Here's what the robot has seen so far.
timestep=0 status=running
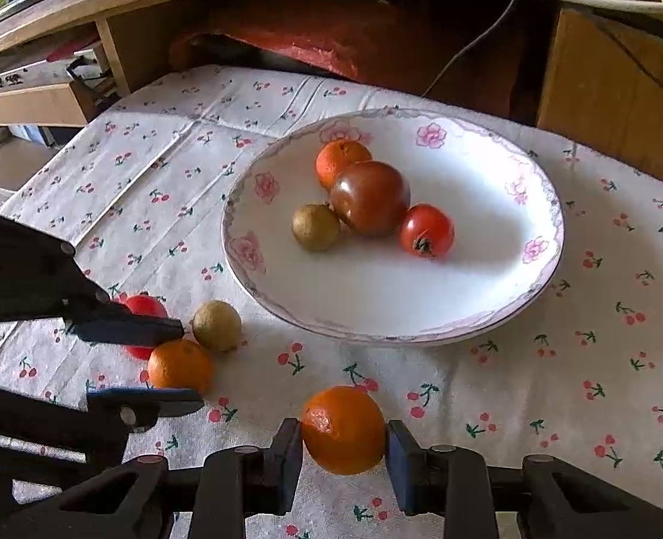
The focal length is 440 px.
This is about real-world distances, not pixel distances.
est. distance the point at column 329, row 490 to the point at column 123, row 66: 0.440 m.
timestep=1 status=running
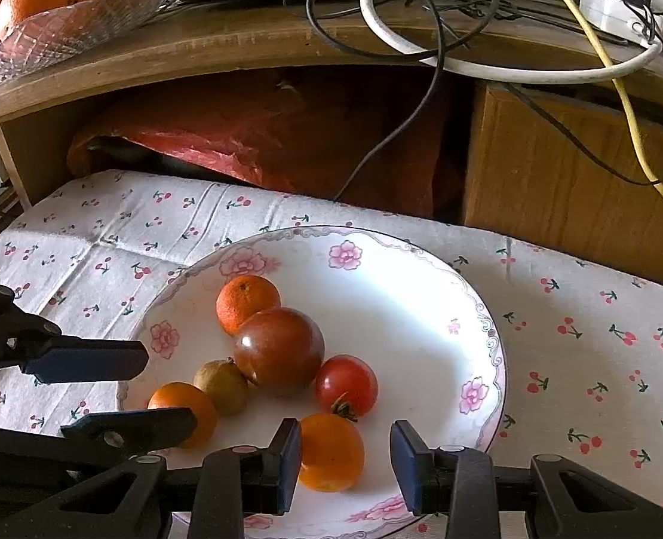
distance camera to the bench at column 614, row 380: 0.199 m.
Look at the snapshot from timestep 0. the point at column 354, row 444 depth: 0.134 m.
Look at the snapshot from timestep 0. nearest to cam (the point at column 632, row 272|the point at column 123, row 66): The point at column 632, row 272.
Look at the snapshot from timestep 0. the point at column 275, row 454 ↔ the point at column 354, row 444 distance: 0.037 m.
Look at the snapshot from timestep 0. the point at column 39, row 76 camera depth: 0.430 m.
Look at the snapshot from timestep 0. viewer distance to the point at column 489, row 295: 0.204 m.
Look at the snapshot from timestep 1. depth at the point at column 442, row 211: 0.396 m.
